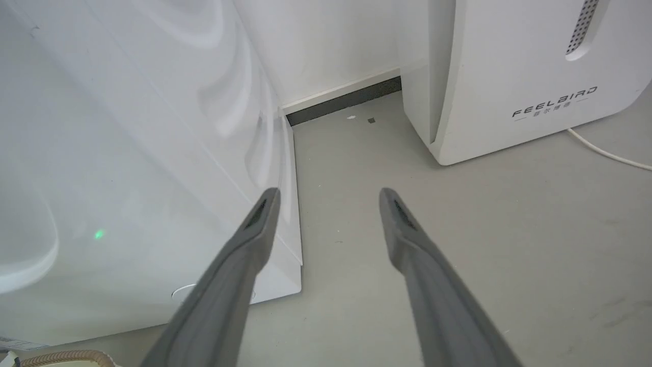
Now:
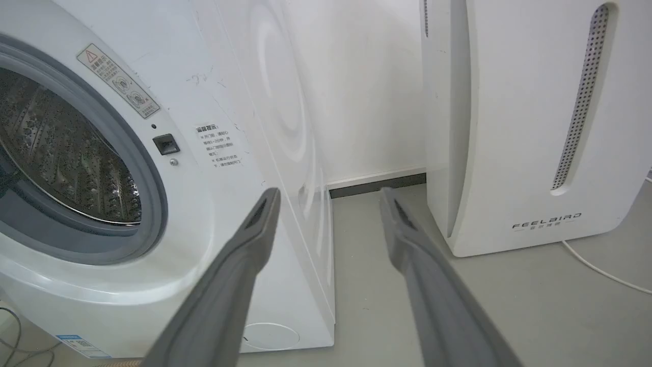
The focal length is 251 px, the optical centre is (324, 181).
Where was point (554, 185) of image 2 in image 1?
[569, 48]
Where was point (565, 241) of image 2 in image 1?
[571, 129]
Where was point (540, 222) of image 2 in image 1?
[546, 104]
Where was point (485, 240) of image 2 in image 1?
[477, 140]
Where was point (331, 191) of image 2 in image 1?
[289, 117]
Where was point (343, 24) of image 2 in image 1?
out of view
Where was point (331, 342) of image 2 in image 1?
[297, 289]
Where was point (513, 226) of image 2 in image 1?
[514, 114]
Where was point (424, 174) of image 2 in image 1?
[398, 78]
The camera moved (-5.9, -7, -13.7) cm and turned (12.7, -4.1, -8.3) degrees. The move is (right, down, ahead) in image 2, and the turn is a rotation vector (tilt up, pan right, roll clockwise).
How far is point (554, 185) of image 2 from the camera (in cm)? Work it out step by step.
Match in image 1: (569, 48)
Lens distortion: too large to triangulate
Estimated depth ≈ 46.4 cm
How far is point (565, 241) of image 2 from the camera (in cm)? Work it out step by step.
Match in image 1: (571, 129)
Lens distortion: too large to triangulate
Estimated depth ≈ 56.9 cm
